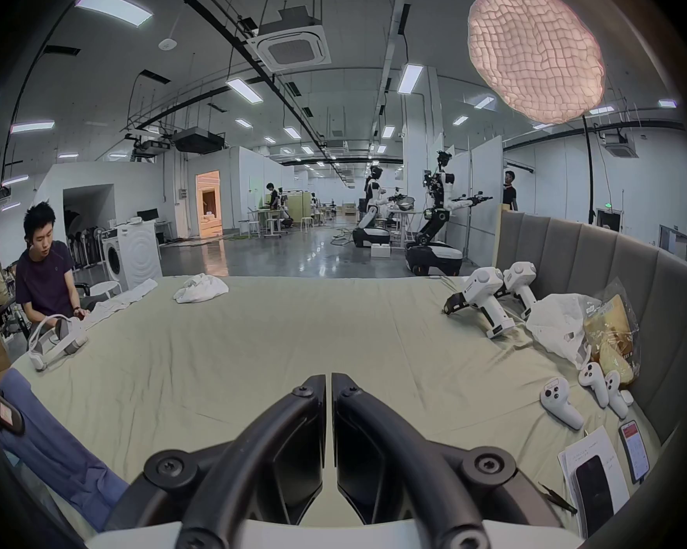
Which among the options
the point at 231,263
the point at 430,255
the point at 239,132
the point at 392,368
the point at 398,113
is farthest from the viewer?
the point at 239,132

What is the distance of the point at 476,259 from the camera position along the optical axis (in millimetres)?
2854

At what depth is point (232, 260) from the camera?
3620 mm

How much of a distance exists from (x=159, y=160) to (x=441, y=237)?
8707mm

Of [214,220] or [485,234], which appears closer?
[485,234]

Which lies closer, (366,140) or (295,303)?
(295,303)

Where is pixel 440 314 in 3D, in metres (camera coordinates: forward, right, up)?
(0.681, 0.321, -0.128)

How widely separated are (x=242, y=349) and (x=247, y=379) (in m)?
0.115

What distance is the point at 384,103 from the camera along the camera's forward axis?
5.332 m

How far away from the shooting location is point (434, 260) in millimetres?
2427

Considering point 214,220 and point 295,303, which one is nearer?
point 295,303

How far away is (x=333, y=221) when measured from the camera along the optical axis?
6806 mm

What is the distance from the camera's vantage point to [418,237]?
261.6 cm

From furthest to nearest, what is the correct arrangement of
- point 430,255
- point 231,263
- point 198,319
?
point 231,263 > point 430,255 > point 198,319

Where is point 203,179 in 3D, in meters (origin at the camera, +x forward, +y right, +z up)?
(6.161, -4.769, 3.311)

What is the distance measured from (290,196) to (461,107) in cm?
627.1

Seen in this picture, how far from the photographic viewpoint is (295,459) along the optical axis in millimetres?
62

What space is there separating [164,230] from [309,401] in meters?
8.227

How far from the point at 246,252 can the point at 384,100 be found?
19.191 ft

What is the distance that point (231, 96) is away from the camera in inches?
179.81

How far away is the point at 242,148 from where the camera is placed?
230.97 inches

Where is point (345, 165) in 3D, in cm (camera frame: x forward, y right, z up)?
(675.2, 7.9, 358.7)

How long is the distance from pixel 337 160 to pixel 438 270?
5783 millimetres
